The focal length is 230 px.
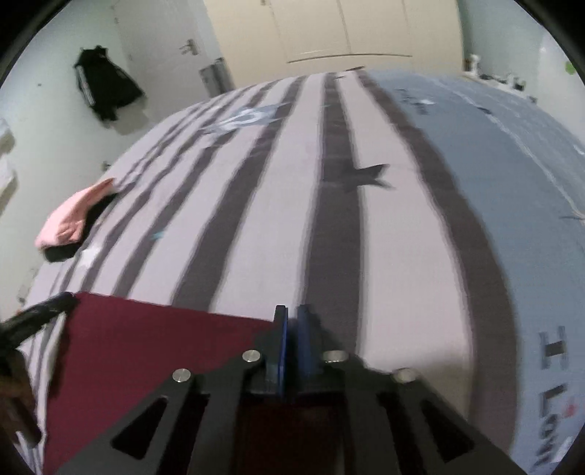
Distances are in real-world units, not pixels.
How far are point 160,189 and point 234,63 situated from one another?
1.361m

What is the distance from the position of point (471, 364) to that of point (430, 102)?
1.484 feet

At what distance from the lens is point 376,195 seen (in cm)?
17.4

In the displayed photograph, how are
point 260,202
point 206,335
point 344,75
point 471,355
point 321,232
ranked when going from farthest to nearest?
point 344,75 → point 260,202 → point 321,232 → point 206,335 → point 471,355

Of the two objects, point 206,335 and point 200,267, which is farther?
point 200,267

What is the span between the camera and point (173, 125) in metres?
0.625

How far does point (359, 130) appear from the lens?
0.257 m

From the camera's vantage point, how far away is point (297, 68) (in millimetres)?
1056

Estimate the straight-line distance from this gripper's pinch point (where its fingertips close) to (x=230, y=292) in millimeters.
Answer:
50

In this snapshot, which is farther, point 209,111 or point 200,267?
point 209,111

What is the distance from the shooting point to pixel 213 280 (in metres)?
0.160

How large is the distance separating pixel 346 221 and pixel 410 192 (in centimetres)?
6.6

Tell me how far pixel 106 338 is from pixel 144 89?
2707 millimetres

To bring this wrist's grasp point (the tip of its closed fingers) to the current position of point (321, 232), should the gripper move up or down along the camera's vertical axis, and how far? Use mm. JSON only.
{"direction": "up", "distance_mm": 52}

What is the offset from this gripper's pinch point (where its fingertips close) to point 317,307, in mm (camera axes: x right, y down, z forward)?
(13, -5, 0)

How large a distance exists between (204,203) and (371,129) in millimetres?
229

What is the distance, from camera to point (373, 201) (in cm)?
17.1

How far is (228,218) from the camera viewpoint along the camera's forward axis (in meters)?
0.201

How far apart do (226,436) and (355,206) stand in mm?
169

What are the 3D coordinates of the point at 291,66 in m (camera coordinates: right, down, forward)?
(-0.006, -1.161, 1.047)

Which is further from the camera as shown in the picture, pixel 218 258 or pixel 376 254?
pixel 218 258

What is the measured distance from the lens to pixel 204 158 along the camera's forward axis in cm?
31.7

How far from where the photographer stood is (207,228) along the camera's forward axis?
201 millimetres

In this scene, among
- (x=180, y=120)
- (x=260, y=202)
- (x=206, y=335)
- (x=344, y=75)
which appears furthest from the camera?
(x=180, y=120)

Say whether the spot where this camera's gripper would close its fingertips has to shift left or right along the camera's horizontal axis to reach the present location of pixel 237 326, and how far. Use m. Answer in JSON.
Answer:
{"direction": "left", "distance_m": 0.035}

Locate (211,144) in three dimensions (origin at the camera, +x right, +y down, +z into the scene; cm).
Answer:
(-14.6, -19.8, 35.6)

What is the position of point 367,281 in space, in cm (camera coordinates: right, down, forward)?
(4.5, 1.7, 13.1)
